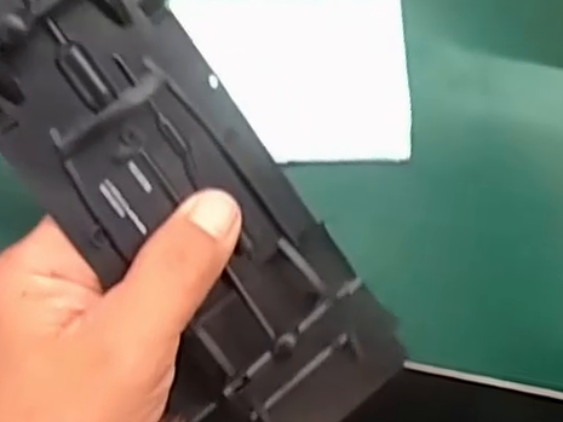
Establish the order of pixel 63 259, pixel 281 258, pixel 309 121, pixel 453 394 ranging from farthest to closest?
pixel 453 394 > pixel 309 121 > pixel 281 258 > pixel 63 259

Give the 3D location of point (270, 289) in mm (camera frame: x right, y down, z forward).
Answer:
(-4, 26, 269)

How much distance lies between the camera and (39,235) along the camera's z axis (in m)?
0.245

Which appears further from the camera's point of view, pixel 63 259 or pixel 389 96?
pixel 389 96

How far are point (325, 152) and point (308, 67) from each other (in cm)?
3.7

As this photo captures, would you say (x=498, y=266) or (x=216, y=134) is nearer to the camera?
(x=216, y=134)

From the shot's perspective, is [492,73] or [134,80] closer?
[134,80]

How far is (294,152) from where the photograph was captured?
32.7cm

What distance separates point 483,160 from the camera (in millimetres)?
343

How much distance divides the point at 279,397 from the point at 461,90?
15.3cm

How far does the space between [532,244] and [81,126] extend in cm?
19.8

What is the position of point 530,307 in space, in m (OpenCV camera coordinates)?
(0.103, 0.040, 0.344)

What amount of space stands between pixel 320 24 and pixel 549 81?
99mm

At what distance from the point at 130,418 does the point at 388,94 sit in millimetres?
176

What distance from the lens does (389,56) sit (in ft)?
1.116

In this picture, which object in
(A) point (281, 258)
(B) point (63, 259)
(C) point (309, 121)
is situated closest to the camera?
(B) point (63, 259)

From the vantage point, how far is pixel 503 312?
1.129 ft

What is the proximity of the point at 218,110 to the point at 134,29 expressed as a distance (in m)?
0.036

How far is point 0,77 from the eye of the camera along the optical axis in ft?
0.748

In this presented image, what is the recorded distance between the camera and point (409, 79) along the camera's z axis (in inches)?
13.41

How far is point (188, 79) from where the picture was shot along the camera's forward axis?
0.830ft

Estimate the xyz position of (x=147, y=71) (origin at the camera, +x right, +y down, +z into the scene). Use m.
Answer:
(-0.042, -0.043, 0.248)

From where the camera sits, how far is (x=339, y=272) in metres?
0.297
